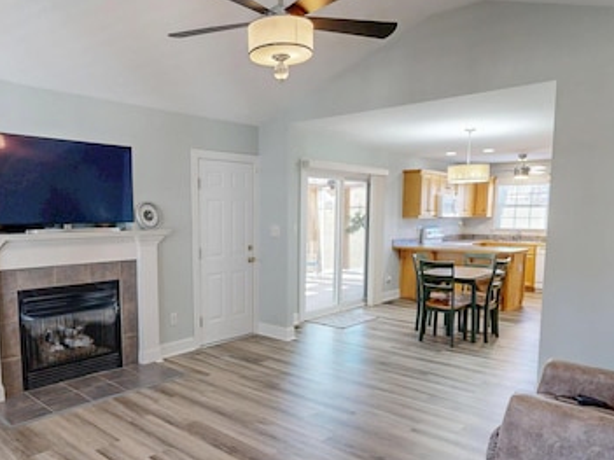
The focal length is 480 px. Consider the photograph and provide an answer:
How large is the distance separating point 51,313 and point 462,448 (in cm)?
338

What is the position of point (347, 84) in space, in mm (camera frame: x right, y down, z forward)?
(372, -1428, 4954)

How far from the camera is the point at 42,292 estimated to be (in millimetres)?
3838

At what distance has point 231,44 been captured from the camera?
13.3ft

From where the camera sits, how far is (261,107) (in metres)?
5.29

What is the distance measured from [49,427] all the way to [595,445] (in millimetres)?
3204

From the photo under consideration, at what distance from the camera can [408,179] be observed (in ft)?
27.1

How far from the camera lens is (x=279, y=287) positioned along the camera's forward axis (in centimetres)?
565

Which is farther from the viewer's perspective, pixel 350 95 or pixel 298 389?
pixel 350 95

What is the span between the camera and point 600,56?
3.63 m

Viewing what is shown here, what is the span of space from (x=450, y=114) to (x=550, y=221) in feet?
5.66

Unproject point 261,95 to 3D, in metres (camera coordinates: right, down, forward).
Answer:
(-0.50, -1.37, 5.03)

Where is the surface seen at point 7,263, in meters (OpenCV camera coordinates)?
(-2.39, 0.27, 3.58)

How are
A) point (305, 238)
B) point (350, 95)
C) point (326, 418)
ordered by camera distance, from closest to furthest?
point (326, 418) < point (350, 95) < point (305, 238)

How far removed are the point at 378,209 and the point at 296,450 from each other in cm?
519

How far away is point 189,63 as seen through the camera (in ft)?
13.6

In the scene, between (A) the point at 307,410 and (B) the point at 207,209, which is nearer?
(A) the point at 307,410

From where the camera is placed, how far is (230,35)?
12.9 feet

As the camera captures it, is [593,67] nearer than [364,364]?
Yes

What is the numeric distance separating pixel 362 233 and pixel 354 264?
1.69 ft

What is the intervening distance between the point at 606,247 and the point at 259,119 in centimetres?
362

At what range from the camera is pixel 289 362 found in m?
4.69

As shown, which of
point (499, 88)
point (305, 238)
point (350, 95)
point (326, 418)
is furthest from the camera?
point (305, 238)
